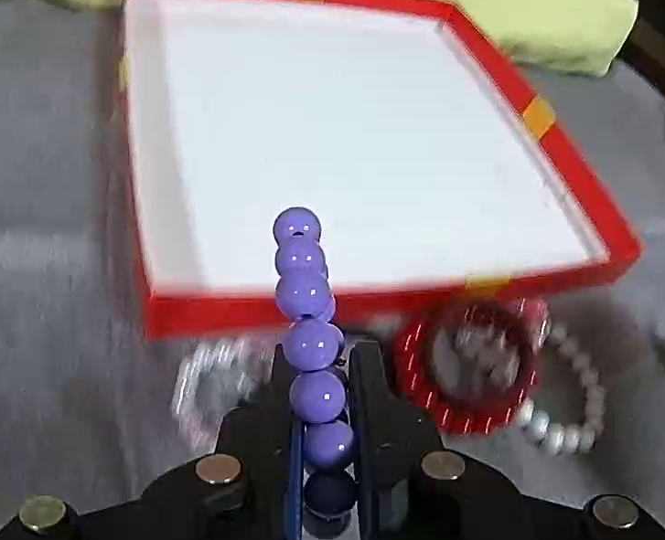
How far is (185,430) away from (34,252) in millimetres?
95

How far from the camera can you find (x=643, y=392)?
256 mm

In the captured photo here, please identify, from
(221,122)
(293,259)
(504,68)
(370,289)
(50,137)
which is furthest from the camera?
(504,68)

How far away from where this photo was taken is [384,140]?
0.311 m

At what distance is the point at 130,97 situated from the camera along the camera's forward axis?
0.849 ft

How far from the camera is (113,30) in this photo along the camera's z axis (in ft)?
1.049

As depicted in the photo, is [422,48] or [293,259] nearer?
[293,259]

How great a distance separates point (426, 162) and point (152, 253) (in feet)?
0.544

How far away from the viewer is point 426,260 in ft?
0.861

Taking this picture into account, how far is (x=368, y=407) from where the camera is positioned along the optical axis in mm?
98

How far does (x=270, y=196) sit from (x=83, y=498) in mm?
156

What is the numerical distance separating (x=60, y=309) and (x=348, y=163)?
16.2 cm

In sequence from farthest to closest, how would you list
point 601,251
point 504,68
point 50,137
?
1. point 504,68
2. point 601,251
3. point 50,137

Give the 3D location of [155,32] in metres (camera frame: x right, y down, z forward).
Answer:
(-0.111, -0.146, 0.314)

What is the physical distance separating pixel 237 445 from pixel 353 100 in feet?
0.900

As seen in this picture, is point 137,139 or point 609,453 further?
point 137,139

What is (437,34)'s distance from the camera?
42.5 centimetres

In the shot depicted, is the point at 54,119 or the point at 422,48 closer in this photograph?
the point at 54,119

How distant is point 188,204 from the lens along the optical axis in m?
0.238

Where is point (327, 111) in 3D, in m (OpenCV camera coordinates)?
(-0.002, -0.090, 0.311)

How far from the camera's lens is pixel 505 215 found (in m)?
0.304

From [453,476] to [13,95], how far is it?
11.16 inches

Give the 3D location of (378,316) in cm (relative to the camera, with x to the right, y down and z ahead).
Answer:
(1.9, 2.0, 23.2)
